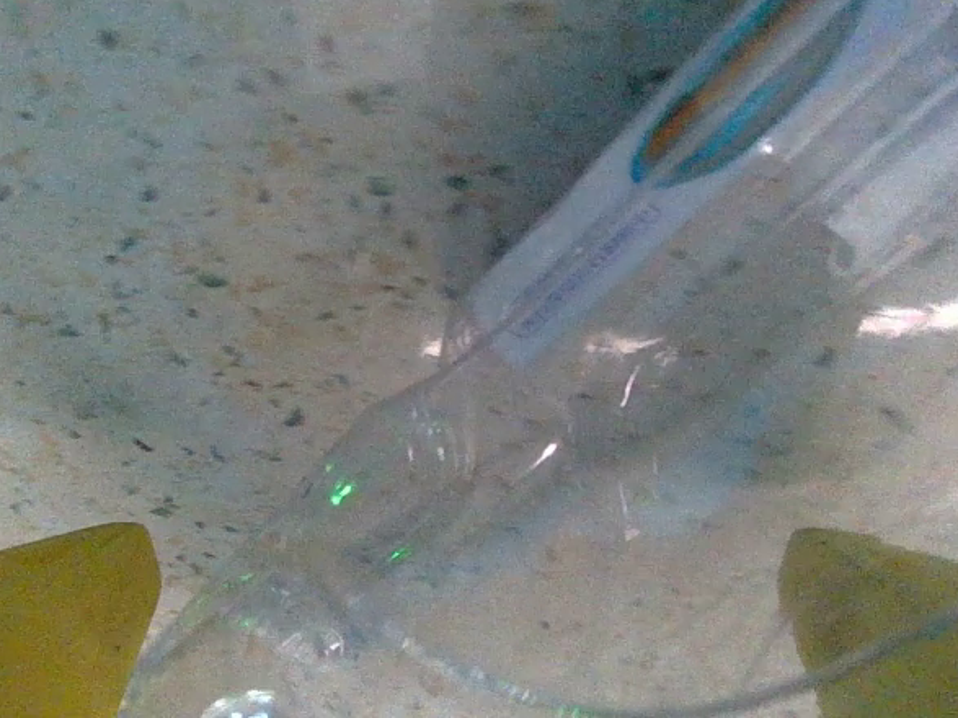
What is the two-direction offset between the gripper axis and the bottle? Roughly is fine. right: 2 cm, up: 0 cm
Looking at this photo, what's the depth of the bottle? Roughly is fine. 10 cm
